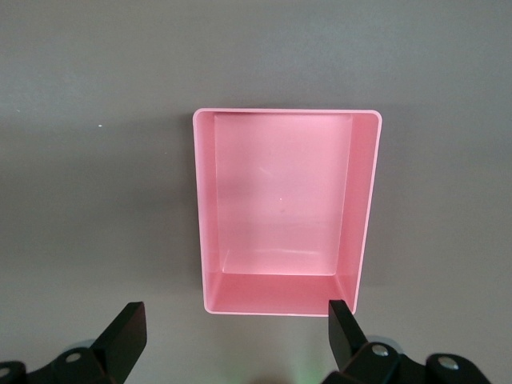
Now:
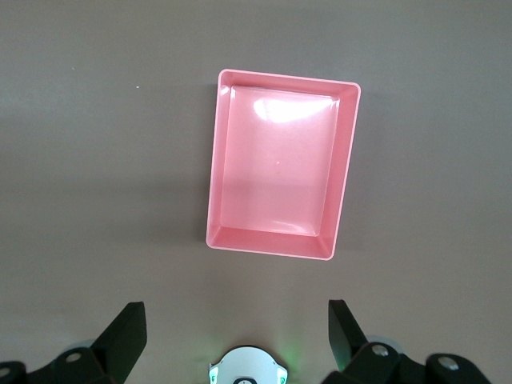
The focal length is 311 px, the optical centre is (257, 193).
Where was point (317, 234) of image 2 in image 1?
[333, 272]
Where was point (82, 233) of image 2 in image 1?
[69, 291]
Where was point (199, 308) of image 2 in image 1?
[209, 354]
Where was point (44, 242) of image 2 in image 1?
[29, 302]
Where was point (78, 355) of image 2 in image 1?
on the gripper
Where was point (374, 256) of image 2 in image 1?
[401, 290]
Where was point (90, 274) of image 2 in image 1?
[85, 330]
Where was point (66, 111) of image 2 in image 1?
[20, 163]
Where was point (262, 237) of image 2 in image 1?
[270, 285]
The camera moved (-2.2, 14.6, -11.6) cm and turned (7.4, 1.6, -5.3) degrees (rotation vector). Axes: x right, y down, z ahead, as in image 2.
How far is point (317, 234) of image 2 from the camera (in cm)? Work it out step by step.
Match in image 1: (333, 272)
Lens distortion: small
With the camera's turn undone = (333, 272) rotated by (-7.4, -1.6, 5.3) degrees = (317, 322)
Shift in y = 322 - 234 = 88 px
Pixels from centre = 322 - 193 = 129 px
Depth = (focal length · move down - pixels from centre · move ahead) / shift = (311 · 14.6 - 129 · (-11.6)) / 88 = (4540.6 - (-1496.4)) / 88 = 6037 / 88 = 68.6 cm
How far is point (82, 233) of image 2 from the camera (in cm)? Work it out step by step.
Match in image 1: (69, 291)
Lens distortion: small
With the camera's turn undone = (69, 291) rotated by (-7.4, -1.6, 5.3) degrees = (37, 320)
Shift in y = 320 - 233 = 87 px
Pixels from centre = 320 - 193 = 127 px
Depth = (focal length · move down - pixels from centre · move ahead) / shift = (311 · 14.6 - 127 · (-11.6)) / 87 = (4540.6 - (-1473.2)) / 87 = 6013.8 / 87 = 69.1 cm
